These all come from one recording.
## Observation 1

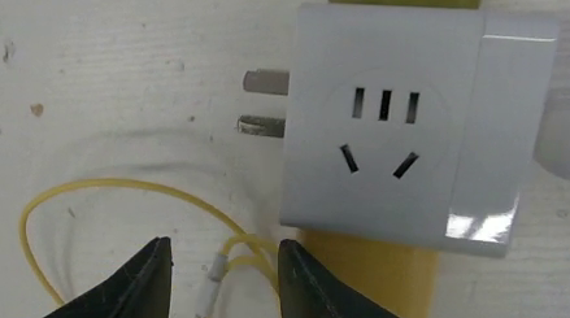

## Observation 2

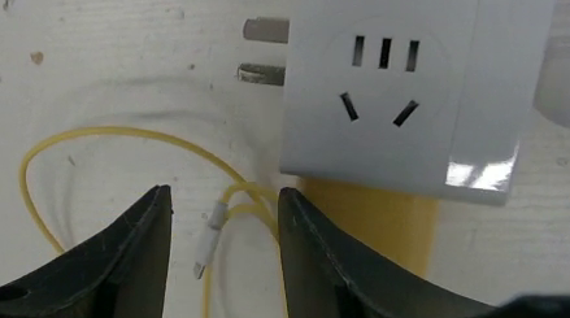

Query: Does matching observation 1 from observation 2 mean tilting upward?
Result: yes
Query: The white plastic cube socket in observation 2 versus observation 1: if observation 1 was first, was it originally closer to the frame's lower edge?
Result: yes
